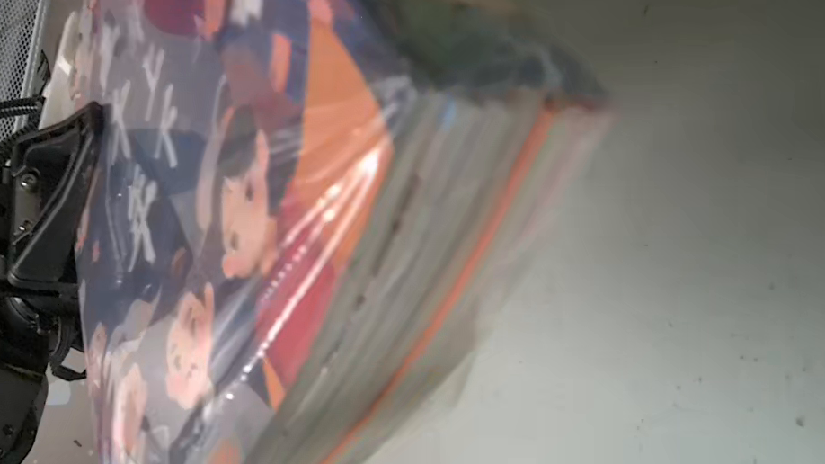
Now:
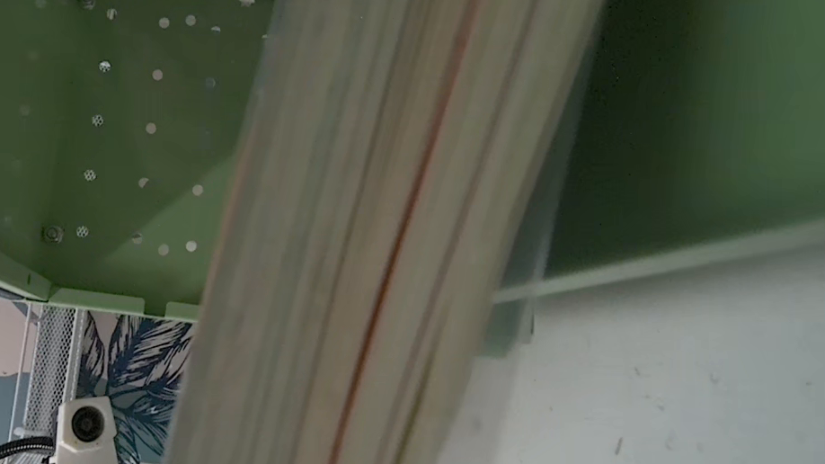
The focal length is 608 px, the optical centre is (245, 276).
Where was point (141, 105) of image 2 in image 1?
out of view
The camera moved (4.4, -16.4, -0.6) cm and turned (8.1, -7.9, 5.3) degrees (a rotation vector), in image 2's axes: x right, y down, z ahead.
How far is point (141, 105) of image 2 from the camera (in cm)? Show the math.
In image 1: out of view, so can't triangulate
Depth ≈ 34.1 cm
